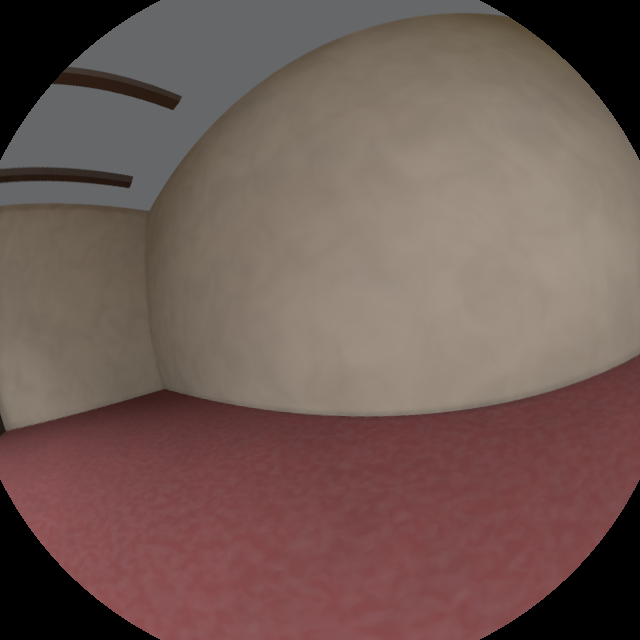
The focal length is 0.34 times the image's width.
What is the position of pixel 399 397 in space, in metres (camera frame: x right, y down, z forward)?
(0.394, 0.384, 0.971)

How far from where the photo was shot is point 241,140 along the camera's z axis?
1.370 m

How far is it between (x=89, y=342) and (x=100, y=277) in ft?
3.244

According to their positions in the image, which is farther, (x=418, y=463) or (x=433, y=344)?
(x=433, y=344)

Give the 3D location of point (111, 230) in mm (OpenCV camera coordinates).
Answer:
(-3419, -1468, 2120)

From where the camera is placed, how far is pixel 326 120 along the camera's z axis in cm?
97.7

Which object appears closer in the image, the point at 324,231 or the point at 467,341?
the point at 467,341

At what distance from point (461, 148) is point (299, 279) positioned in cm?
115.2

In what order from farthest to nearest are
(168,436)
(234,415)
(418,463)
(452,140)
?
(234,415) → (168,436) → (452,140) → (418,463)

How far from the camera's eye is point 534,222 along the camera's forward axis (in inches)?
21.54

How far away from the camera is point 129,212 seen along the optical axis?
93.99 inches

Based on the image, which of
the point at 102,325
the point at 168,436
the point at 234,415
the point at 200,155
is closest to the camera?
the point at 168,436

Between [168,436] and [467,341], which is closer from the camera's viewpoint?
[467,341]

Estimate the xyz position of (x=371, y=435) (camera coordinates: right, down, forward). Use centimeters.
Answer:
(23.4, 52.4, 86.3)

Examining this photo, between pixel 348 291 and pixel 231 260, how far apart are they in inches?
37.86

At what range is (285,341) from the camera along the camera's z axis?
1288 mm

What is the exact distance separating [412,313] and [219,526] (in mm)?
1113

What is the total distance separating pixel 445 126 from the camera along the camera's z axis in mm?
658

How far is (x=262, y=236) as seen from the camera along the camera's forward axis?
1.305m

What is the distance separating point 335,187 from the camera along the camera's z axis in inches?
40.14

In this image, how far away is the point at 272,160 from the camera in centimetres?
121.5

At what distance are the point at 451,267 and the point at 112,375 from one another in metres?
3.910

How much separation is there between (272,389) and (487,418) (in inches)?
50.24
